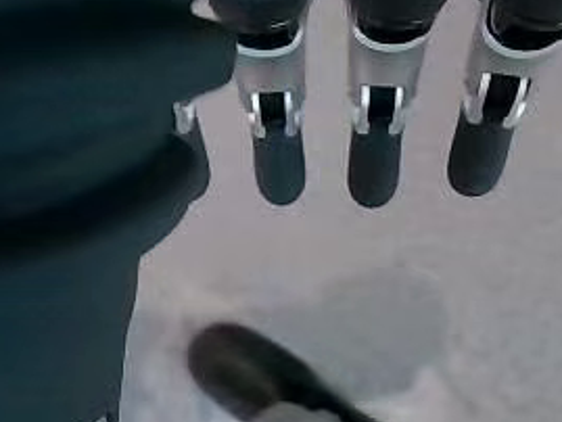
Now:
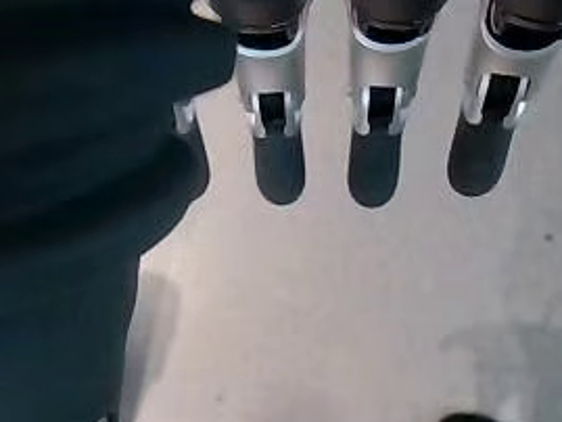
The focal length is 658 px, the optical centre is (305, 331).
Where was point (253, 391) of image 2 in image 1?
out of view
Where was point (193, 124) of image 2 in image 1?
on the gripper
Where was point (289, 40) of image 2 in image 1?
on the gripper
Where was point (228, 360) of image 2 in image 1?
out of view
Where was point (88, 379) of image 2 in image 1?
on the gripper
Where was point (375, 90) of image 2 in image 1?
on the gripper
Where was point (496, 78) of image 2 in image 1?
on the gripper
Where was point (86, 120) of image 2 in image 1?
on the gripper
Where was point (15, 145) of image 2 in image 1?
on the gripper
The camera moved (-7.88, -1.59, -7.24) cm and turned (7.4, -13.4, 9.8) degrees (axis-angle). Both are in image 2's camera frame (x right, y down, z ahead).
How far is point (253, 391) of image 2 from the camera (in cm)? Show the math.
In image 1: out of view, so can't triangulate
Depth by eye ≈ 72.3 cm
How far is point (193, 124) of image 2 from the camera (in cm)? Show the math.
In image 1: it moves with the camera, so can't triangulate
Depth by eye ≈ 9.5 cm
